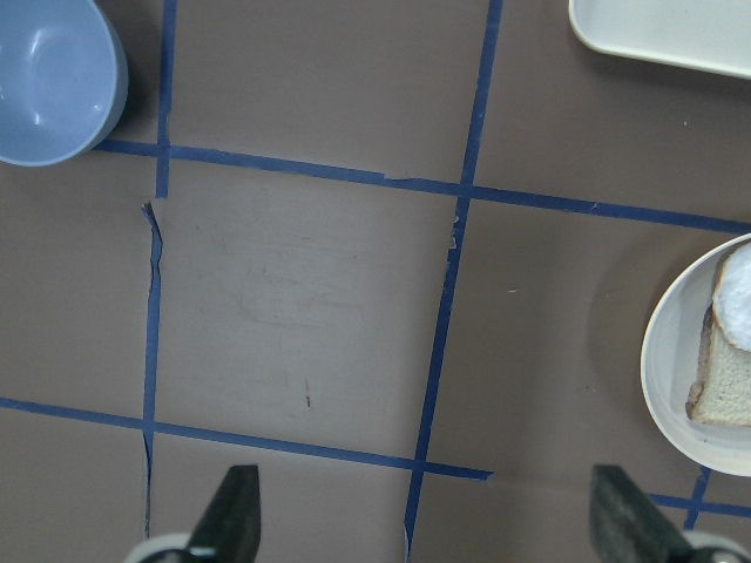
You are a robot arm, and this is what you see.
to reach the bread at (x=721, y=392) do the jaws go right? True or false?
true
By how much should the gripper move forward to bring its tips level with the bread at (x=721, y=392)? Measure in cm.
26.4 centimeters
